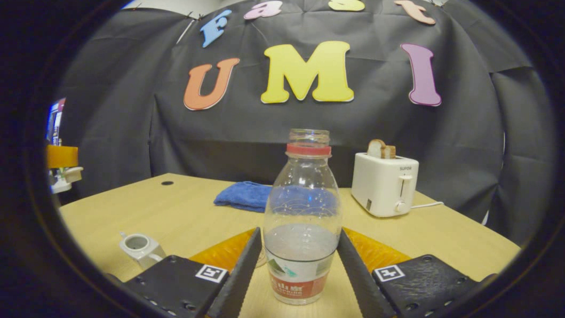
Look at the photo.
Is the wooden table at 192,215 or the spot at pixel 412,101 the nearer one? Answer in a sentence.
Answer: Between the wooden table at 192,215 and the spot at pixel 412,101, the one closer to the camera is the wooden table at 192,215.
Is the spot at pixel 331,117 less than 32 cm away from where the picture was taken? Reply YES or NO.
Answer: NO
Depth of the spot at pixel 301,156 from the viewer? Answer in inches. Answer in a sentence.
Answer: Along the camera's viewing axis, the spot at pixel 301,156 is 4.5 in out.
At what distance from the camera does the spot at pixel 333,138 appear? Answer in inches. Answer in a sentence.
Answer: Along the camera's viewing axis, the spot at pixel 333,138 is 23.9 in out.
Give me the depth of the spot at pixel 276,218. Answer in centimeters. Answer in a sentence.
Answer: The estimated depth of the spot at pixel 276,218 from the camera is 11.6 cm.
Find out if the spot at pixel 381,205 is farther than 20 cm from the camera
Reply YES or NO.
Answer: YES
